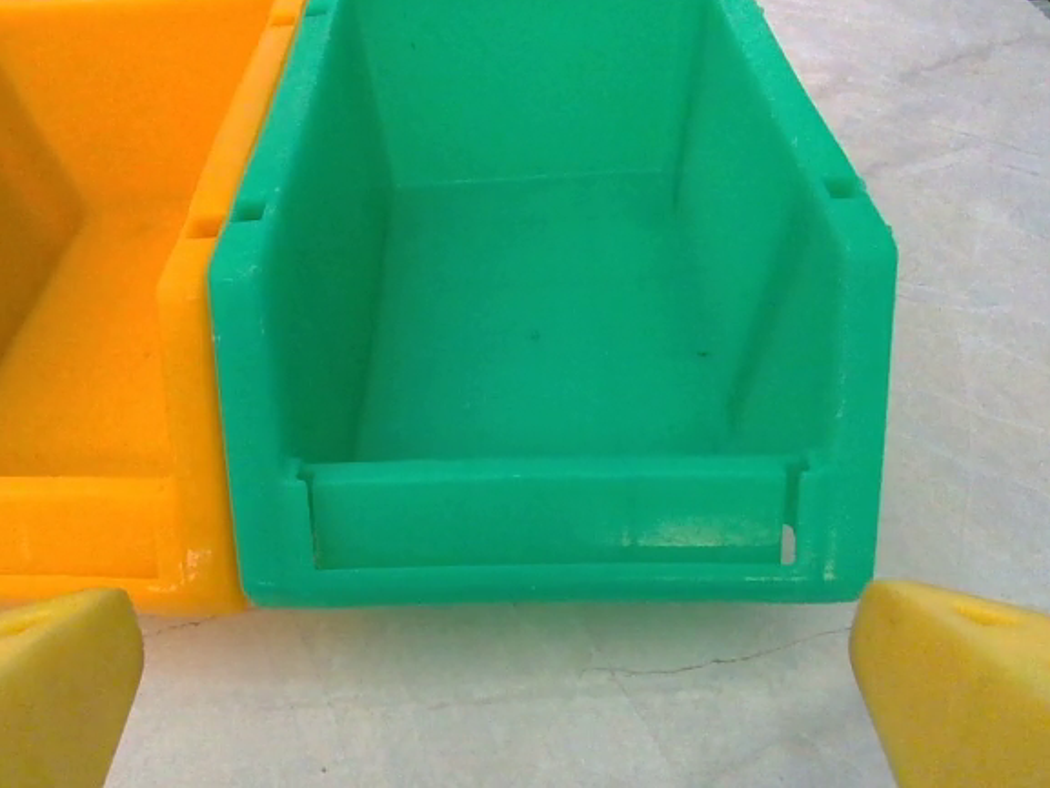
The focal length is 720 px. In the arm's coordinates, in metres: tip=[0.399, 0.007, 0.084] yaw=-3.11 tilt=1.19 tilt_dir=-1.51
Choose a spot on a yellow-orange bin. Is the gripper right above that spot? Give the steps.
Yellow-orange bin: pixel (84, 122)
Spot straight below the gripper: (518, 758)
Error right in the image ≈ -0.144 m
Error up in the image ≈ 0.192 m
Image right, in the arm's axes = (cos(yaw), sin(yaw)) = (cos(-3.11), sin(-3.11)) = (-1.000, -0.032)
Image up, in the arm's axes = (-sin(yaw), cos(yaw)) = (0.032, -1.000)
Move = error right * image right + error up * image up = -0.144 * (-1.000, -0.032) + 0.192 * (0.032, -1.000) = (0.150, -0.187) m
Goal = tip + move = (0.399, 0.007) + (0.150, -0.187) = (0.549, -0.180) m
Length of the move = sqrt(0.150^2 + (-0.187)^2) = 0.240 m
Lined up (within 0.02 m)? 0.240 >= 0.02, so no
